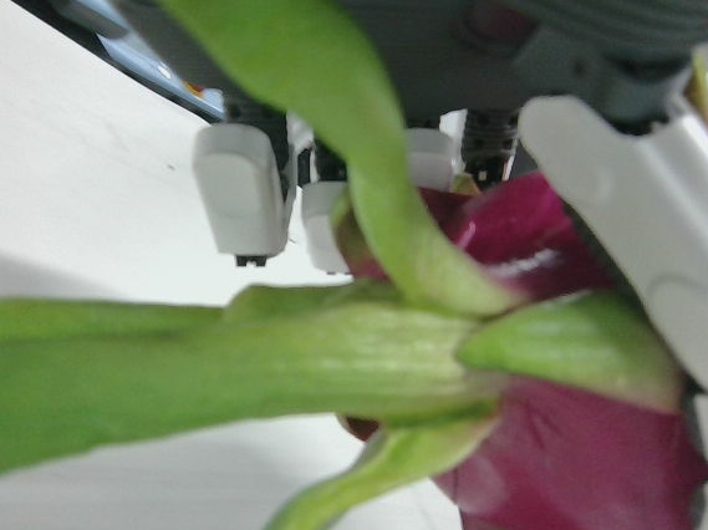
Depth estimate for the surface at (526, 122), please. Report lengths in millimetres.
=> 80 millimetres or so.
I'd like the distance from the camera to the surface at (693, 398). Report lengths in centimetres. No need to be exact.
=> It's 8 centimetres away.
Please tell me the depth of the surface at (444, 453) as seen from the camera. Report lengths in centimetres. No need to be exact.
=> Roughly 11 centimetres.
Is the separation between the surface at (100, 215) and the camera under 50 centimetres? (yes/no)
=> yes
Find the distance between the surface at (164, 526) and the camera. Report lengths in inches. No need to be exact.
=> Its depth is about 8 inches.
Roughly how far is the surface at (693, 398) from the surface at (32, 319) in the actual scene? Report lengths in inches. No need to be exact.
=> roughly 4 inches
